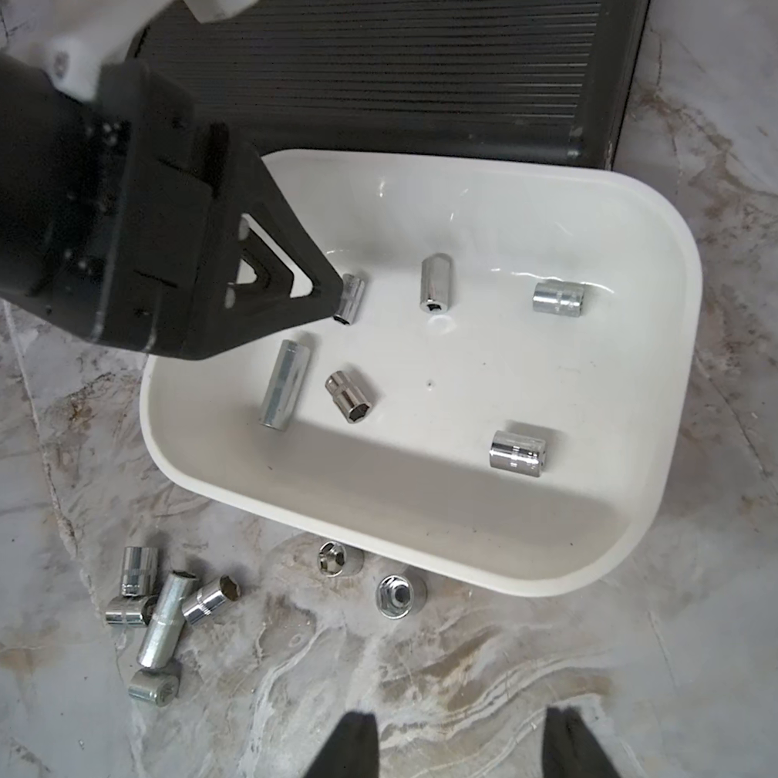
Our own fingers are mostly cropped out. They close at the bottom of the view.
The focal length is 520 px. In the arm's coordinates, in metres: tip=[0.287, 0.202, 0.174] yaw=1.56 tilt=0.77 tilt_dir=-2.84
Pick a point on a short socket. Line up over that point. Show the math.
Short socket: pixel (341, 567)
Spot straight below the gripper: (559, 650)
Error right in the picture: about -0.106 m
Error up in the picture: about 0.035 m
Picture right, in the arm's axes = (cos(yaw), sin(yaw)) = (cos(1.56), sin(1.56)) = (0.011, 1.000)
Picture up, in the arm's axes = (-sin(yaw), cos(yaw)) = (-1.000, 0.011)
Move = error right * picture right + error up * picture up = -0.106 * (0.011, 1.000) + 0.035 * (-1.000, 0.011) = (-0.036, -0.106) m
Target = tip + move = (0.287, 0.202) + (-0.036, -0.106) = (0.251, 0.096) m
Length of the move = sqrt((-0.036)^2 + (-0.106)^2) = 0.112 m
Lined up before moving (within 0.02 m)? 0.112 >= 0.02, so no
